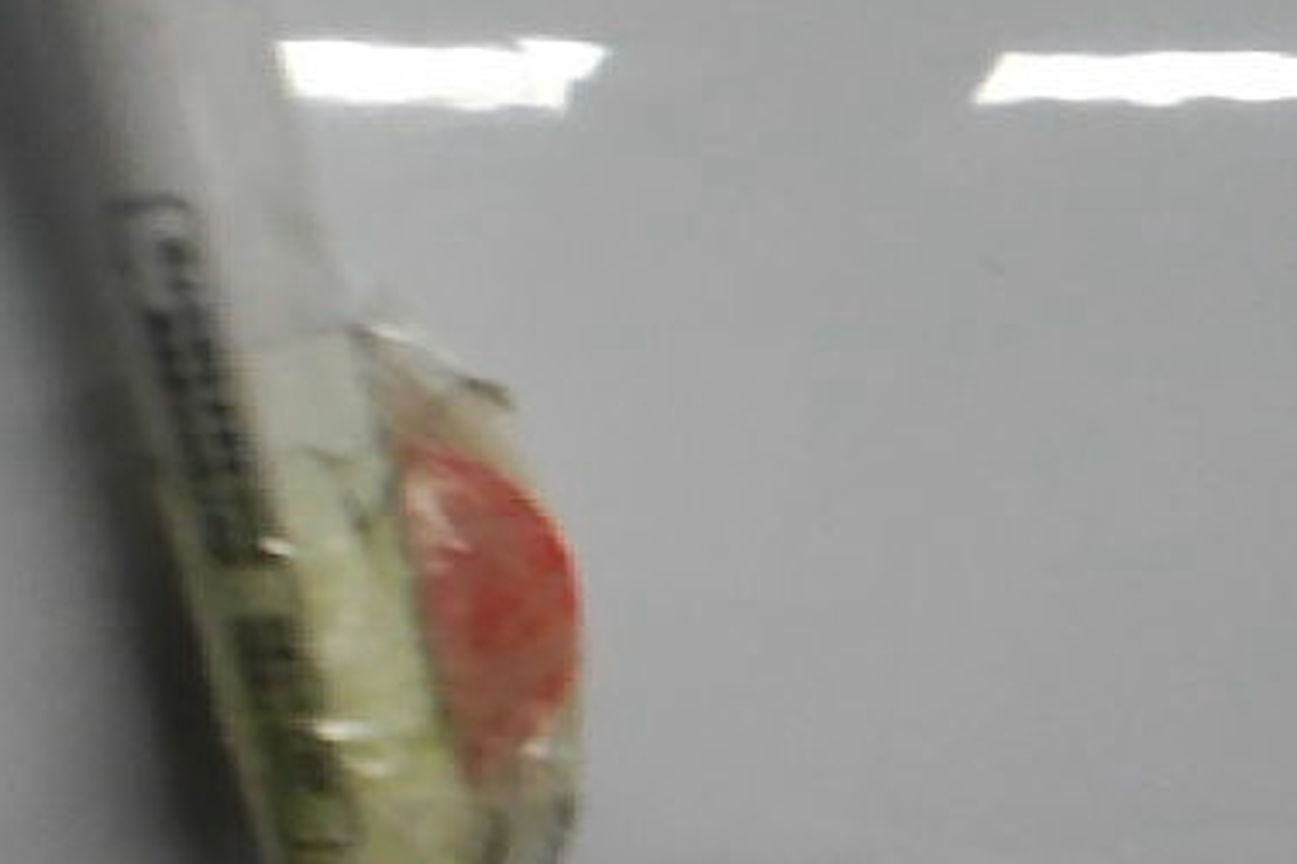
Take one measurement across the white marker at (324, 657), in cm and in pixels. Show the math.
Real size ≈ 1.5 cm
Opposite edges: (213, 691), (421, 629)
Size in pixels = √((421 - 213)² + (691 - 629)²) = 217 px
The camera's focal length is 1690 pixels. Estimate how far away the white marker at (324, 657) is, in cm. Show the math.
Depth = focal length × real size / size in pixels = 1690 × 1.5 / 217 = 11.7 cm
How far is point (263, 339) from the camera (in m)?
0.108
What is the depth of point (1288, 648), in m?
0.167
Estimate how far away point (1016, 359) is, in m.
0.150
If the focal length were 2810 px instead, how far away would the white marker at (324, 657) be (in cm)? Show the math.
Depth = focal length × real size / size in pixels = 2810 × 1.5 / 217 = 19.4 cm
